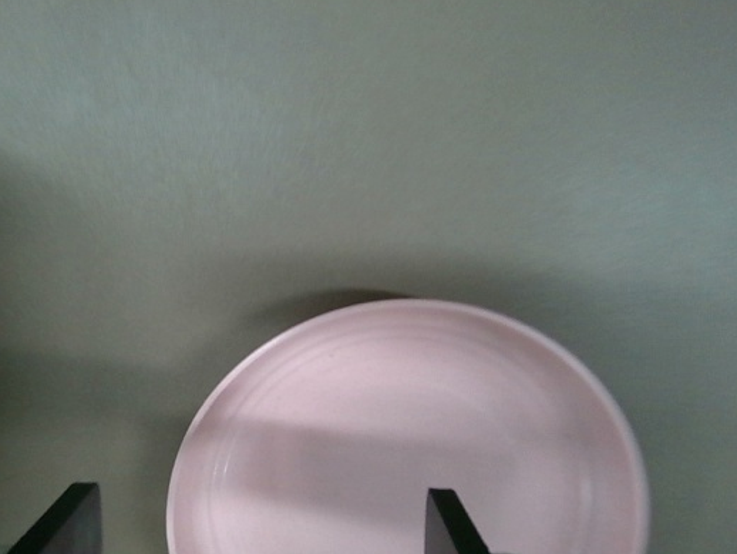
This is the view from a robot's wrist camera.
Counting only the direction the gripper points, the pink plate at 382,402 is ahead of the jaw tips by 7.8 cm.
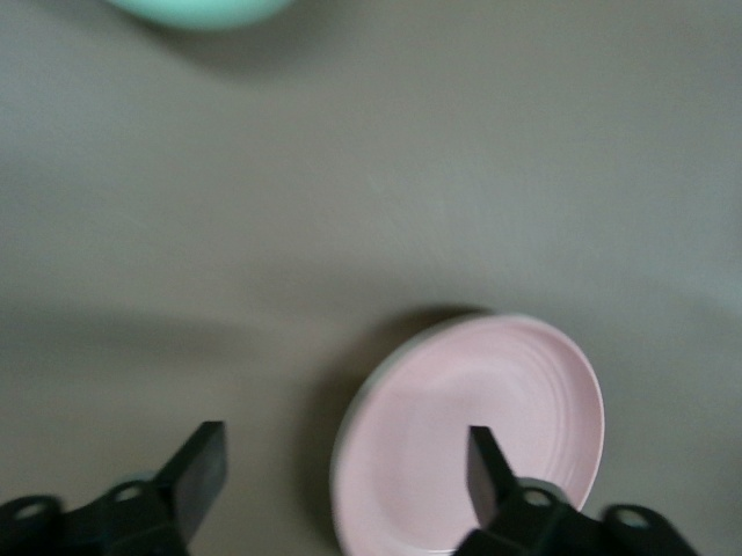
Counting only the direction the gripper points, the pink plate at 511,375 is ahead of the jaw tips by 12.5 cm.
